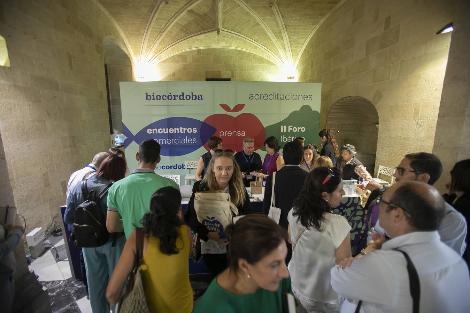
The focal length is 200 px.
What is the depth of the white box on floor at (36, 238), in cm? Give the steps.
Edges: (26, 242), (44, 230)
Real size ≈ 32.8 cm
Apparent size = √((44 − 26)² + (242 − 230)²) = 22 px
Depth = focal length × real size / apparent size = 200 × 32.8 / 22 = 298.2 cm
